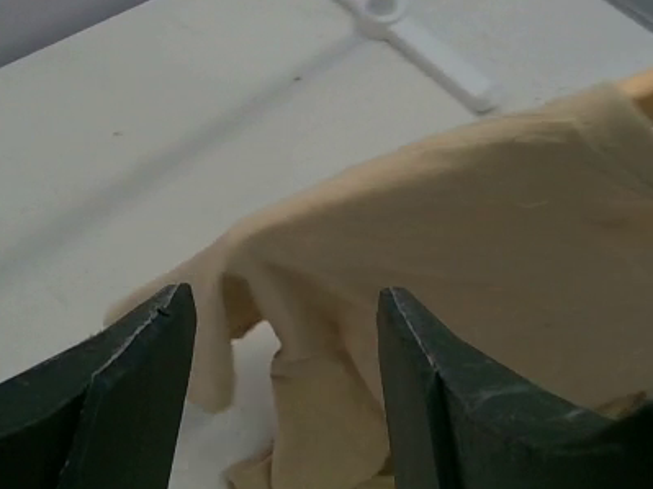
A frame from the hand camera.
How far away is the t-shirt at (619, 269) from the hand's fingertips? About 19.5 cm.
